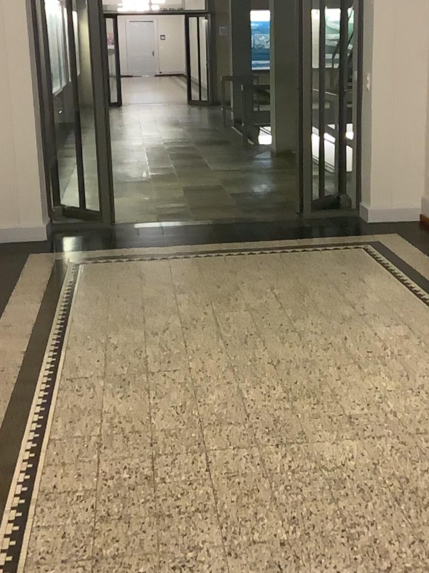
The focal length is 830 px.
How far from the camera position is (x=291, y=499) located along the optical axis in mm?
2869

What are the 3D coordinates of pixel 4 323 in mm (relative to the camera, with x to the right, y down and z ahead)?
(-1144, 196, 4630)

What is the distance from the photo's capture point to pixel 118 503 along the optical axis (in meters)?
2.88

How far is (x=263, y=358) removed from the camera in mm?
4079

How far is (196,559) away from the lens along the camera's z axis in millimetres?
2577

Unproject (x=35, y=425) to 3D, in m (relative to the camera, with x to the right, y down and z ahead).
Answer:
(-0.72, 0.56, 3.46)

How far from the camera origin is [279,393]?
368 centimetres

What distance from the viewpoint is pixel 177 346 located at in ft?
13.9

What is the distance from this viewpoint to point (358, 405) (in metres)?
3.55

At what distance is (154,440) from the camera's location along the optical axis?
3.29m

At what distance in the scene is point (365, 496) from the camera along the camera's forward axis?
287 centimetres
